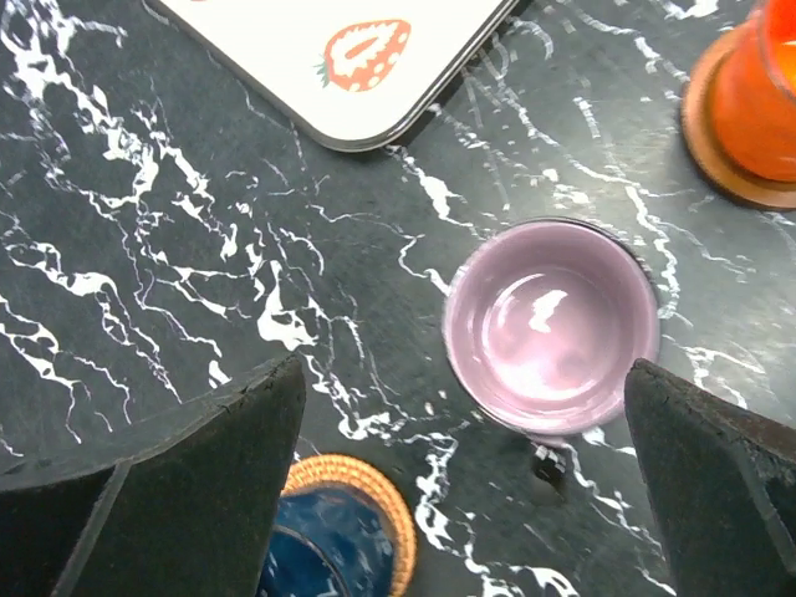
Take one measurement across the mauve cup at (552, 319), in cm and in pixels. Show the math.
True size ~ 8.8 cm
Endpoints: (491, 417), (606, 234)
Size in pixels = sqrt((606 - 491)**2 + (417 - 234)**2) = 216 px
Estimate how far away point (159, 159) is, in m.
0.350
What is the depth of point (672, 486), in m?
0.114
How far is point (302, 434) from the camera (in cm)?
32.5
